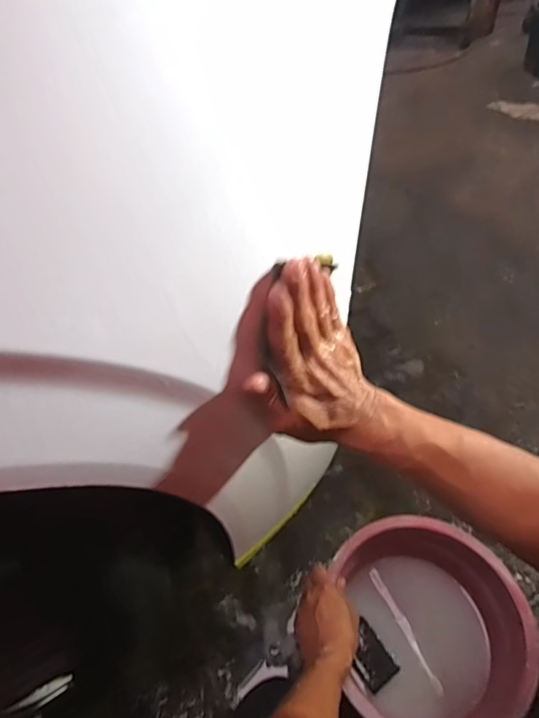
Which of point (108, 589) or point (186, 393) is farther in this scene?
point (108, 589)

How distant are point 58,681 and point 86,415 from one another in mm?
472

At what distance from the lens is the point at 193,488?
1.353ft

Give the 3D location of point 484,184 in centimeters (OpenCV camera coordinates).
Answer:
(74.0, -60.1, 164.9)

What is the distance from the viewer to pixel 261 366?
0.350m

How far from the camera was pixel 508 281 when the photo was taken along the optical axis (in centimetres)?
139.6

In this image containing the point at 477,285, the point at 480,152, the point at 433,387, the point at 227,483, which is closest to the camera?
the point at 227,483

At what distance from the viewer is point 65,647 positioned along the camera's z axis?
68.7cm

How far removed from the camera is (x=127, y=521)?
0.821 m

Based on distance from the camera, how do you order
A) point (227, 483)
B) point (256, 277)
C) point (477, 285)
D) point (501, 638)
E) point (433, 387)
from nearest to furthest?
point (256, 277) < point (227, 483) < point (501, 638) < point (433, 387) < point (477, 285)

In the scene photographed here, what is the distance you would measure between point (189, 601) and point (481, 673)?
46.4 cm

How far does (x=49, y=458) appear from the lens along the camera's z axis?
0.912 ft

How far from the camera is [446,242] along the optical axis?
4.928 ft

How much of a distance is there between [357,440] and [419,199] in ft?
4.847

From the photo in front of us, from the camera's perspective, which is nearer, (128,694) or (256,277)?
(256,277)

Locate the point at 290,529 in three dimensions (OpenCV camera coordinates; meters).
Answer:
(0.041, 0.324, 0.907)

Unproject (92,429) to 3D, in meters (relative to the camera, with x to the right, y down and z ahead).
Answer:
(-0.107, 0.043, 0.291)

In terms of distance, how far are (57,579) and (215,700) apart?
31.4 centimetres

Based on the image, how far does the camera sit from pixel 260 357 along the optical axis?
34.9 cm

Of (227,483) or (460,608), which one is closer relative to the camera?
(227,483)

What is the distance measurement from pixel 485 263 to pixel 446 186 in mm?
409

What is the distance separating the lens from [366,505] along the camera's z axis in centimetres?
96.9

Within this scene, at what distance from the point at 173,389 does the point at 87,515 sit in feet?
1.792
